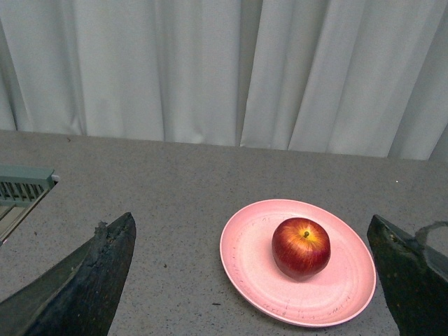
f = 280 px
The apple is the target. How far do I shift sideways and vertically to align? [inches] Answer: right by 3.7; down by 7.8
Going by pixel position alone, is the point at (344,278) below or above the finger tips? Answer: below
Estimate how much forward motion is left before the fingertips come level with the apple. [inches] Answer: 7.7
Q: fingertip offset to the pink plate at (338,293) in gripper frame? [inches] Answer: right by 5.8; down by 10.6; forward by 6.6
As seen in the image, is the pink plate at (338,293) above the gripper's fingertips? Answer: no
